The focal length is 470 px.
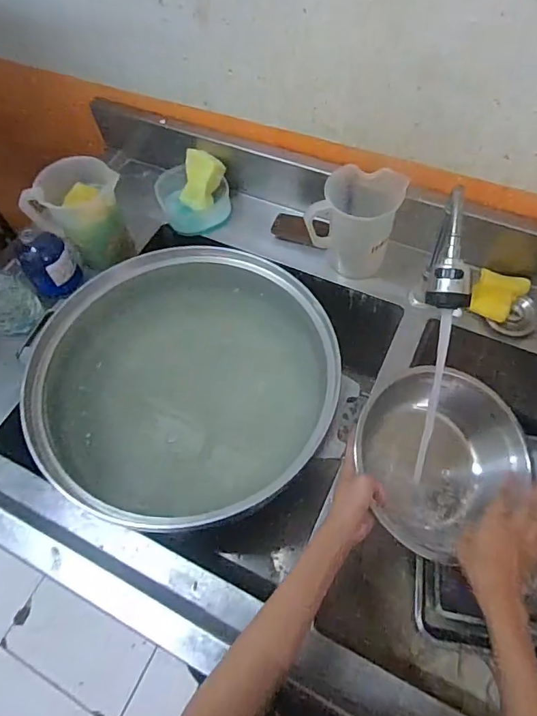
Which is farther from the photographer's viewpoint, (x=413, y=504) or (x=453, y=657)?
(x=453, y=657)

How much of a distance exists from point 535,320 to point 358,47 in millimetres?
494

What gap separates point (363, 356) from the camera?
0.827 m

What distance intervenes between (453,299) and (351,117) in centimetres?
37.7

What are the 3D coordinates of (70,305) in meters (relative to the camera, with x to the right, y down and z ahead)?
(-0.323, -0.087, 0.773)

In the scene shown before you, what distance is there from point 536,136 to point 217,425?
0.663 m

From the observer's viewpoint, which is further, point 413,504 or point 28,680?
point 28,680

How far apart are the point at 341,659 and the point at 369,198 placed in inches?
25.76

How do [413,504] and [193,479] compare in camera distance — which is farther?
[193,479]

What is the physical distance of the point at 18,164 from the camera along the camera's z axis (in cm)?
90.1

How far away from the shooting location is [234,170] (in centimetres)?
88.0

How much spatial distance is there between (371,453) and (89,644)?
110.2 cm

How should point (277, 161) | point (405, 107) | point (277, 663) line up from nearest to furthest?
point (277, 663) < point (405, 107) < point (277, 161)

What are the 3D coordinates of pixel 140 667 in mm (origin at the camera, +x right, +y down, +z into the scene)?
(-325, 790, 1260)

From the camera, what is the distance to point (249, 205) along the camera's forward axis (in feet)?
2.949

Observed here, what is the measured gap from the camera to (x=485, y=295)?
2.482 feet

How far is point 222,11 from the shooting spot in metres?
0.663

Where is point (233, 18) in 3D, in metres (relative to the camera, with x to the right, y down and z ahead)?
(-0.052, -0.503, 0.666)

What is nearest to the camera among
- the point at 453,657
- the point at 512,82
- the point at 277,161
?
the point at 512,82

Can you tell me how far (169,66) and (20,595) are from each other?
4.629 feet

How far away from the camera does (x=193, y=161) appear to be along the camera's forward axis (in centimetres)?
87.6

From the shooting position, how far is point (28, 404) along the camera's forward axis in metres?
0.701

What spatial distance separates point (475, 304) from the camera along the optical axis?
759 millimetres
